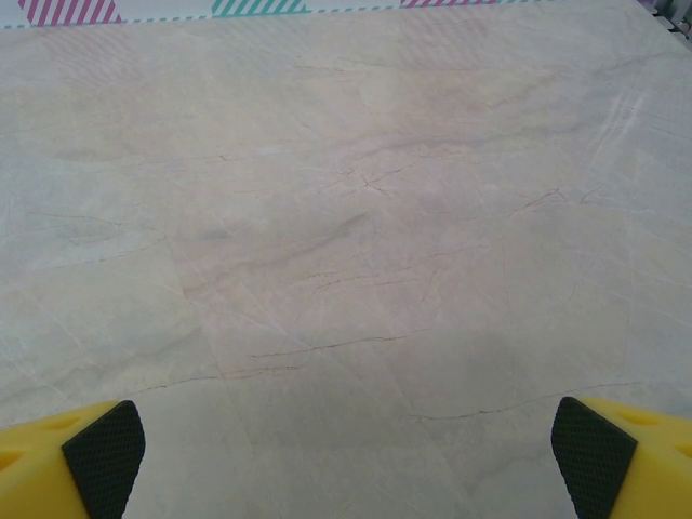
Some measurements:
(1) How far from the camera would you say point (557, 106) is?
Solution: Roughly 0.266 m
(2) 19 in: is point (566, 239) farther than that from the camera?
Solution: No
